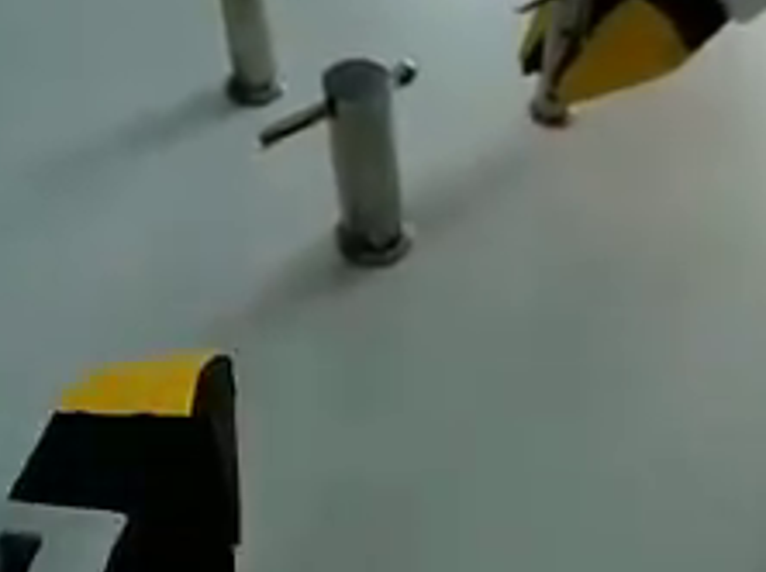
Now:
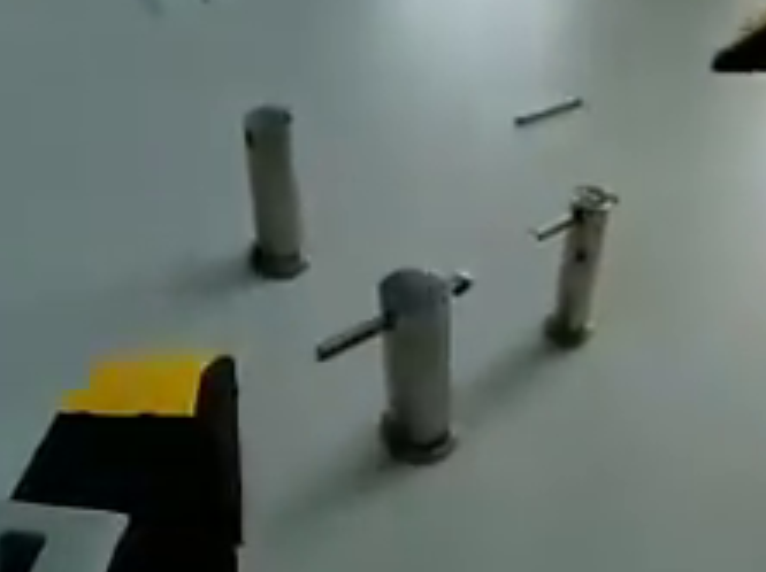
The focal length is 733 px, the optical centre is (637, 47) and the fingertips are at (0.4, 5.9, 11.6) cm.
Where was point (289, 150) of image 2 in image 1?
out of view
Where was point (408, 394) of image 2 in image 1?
[360, 194]
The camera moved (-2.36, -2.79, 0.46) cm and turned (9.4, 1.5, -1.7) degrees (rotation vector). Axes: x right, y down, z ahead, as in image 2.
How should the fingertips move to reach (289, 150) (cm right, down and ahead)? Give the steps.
In image 1: out of view, so can't triangulate
Estimated depth ≈ 24.1 cm
Right of the camera ≈ -12.5 cm
Down from the camera ≈ 3.7 cm
From the fingertips = (right, down, depth) - fingertips = (-12.5, 3.7, 24.1) - (0.4, 5.9, 11.6) = (-12.9, -2.2, 12.5) cm
Is that point where the fingertips would close? no
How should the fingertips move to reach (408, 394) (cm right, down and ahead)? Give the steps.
In image 1: (360, 194)
Lens distortion: noticeable, but triangulation still works here
Without the rotation = (360, 194) rotated by (-9.4, -1.5, 1.7) degrees = (318, 318)
Disparity in x = 318 - 408 = -90 px
Pixels from centre = 318 - 637 = -319 px
Depth = (focal length × move right - pixels from centre × move ahead) / disparity = (733 × (-2.36) - (-319) × 0.46) / (-90) = (-1729.88 - (-146.74)) / (-90) = -1583.14 / (-90) = 17.6 cm
Right of the camera ≈ -6.2 cm
Down from the camera ≈ 9.4 cm
From the fingertips = (right, down, depth) - fingertips = (-6.2, 9.4, 17.6) - (0.4, 5.9, 11.6) = (-6.6, 3.5, 6.0) cm
Is that point where the fingertips would close? no
